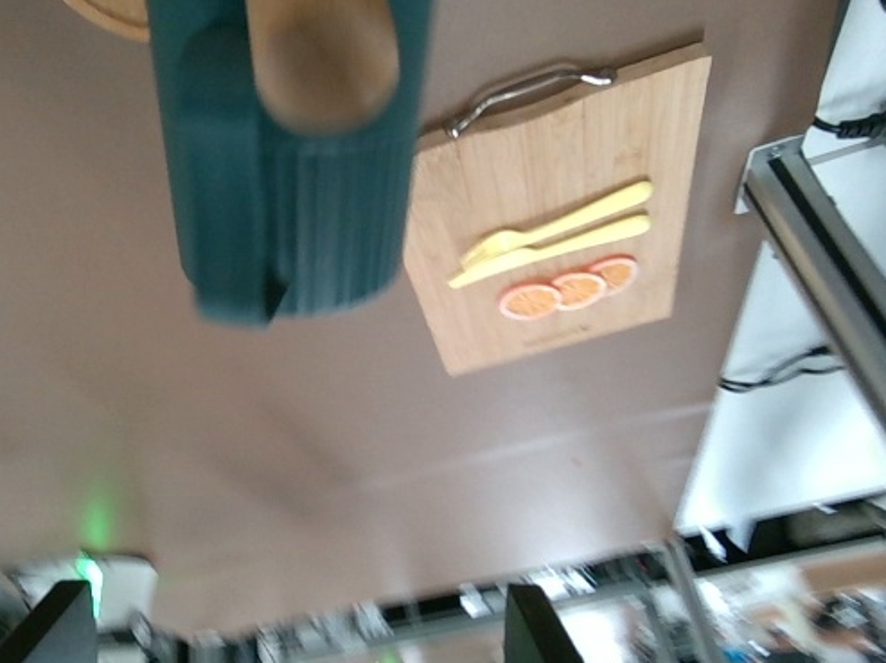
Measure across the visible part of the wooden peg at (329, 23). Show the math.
Physical size ≈ 2.4 cm
Endpoints: (248, 31), (391, 18)
Size in the image = √((391 - 248)² + (31 - 18)²) = 144 px
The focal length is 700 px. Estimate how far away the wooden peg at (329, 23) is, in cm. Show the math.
Depth = focal length × physical size / size in the image = 700 × 2.4 / 144 = 11.7 cm
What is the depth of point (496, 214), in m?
0.556
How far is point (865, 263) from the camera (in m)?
0.493
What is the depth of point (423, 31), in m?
0.159
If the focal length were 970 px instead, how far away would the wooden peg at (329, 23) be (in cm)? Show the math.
Depth = focal length × physical size / size in the image = 970 × 2.4 / 144 = 16.2 cm
